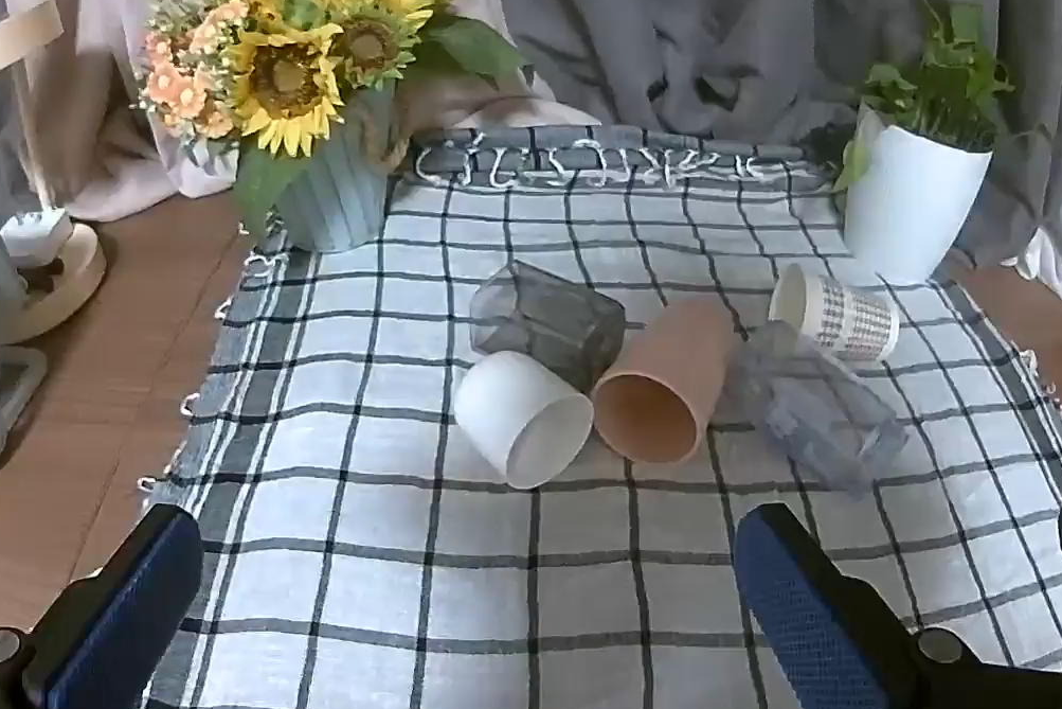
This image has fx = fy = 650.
<question>Ignore everything else; how wide is the white cup at pixel (525, 420)? No need to be exact. Write numbers in words.</question>
<answer>Eight centimetres</answer>
<question>Tell me the distance between the clutter at pixel (525, 309) and the checked cloth at pixel (419, 654). No need to be exact. Write numbers in words.</question>
<answer>Twenty-nine centimetres</answer>
<question>Farther one, the white cup at pixel (525, 420) or the clutter at pixel (525, 309)?</question>
<answer>The clutter</answer>
